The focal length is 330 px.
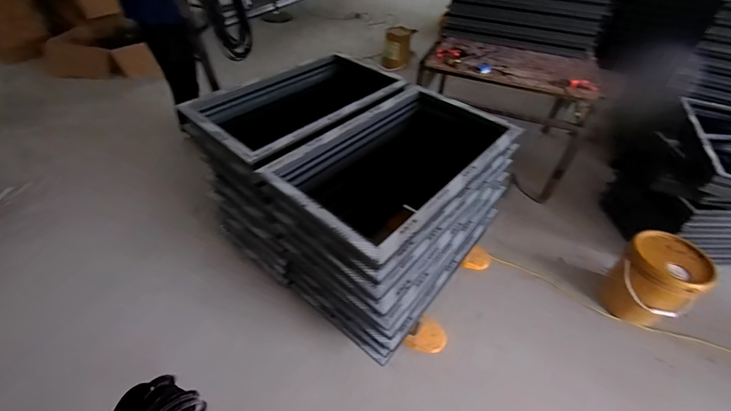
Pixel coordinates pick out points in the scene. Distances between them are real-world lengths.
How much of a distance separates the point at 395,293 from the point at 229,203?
0.88m

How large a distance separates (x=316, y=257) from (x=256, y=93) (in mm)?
832

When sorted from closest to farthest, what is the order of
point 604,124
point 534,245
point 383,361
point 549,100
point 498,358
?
point 383,361, point 498,358, point 534,245, point 604,124, point 549,100

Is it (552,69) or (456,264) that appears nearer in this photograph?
(456,264)

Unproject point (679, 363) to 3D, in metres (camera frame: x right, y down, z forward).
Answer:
(1.413, 0.710, 1.476)

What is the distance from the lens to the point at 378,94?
1.47 meters

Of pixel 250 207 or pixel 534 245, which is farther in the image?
pixel 534 245

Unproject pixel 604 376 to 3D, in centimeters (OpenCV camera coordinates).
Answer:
(111.1, 79.4, 152.5)

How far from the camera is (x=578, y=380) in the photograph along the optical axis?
1.49m

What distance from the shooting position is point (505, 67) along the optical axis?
1775 mm

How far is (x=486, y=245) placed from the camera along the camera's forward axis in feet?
6.27

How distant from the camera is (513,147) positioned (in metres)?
1.31

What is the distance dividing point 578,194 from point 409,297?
178.2 centimetres

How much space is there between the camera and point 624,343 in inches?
60.52

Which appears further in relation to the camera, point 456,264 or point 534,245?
point 534,245

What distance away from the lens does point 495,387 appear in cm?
134.5

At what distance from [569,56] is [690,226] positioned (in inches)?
43.89

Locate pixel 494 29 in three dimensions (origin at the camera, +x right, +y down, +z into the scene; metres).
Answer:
(0.814, -1.118, 2.080)

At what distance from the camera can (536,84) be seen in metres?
1.66

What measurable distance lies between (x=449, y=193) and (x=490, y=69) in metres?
1.06

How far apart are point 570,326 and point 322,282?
1222 mm

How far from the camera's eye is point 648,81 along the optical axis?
6.419 ft

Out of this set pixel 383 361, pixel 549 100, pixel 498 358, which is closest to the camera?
pixel 383 361
